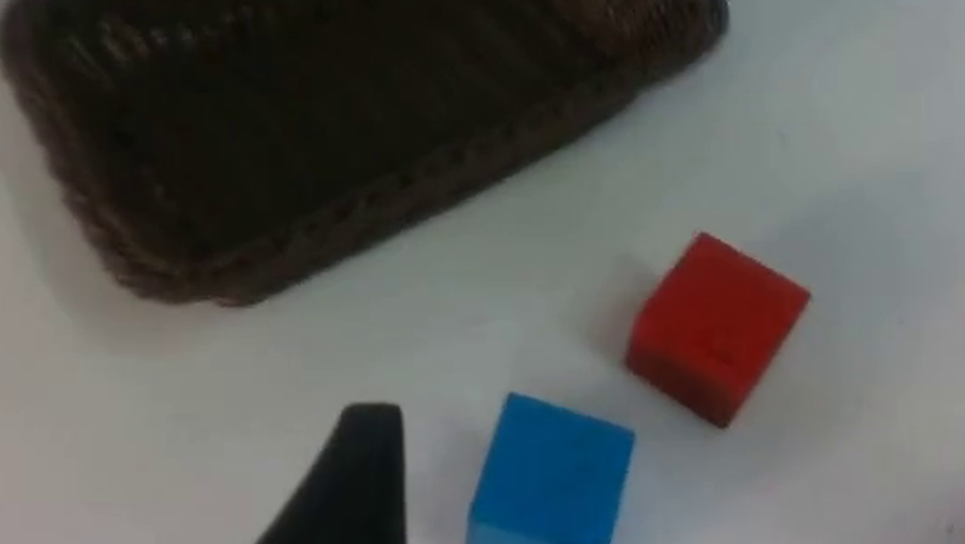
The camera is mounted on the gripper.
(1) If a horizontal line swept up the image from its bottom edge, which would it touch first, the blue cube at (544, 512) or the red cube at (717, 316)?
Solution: the blue cube
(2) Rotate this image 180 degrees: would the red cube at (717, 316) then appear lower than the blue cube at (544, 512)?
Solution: yes
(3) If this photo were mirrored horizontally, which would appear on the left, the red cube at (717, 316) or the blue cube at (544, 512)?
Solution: the red cube
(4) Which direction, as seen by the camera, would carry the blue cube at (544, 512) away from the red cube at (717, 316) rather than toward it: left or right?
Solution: left
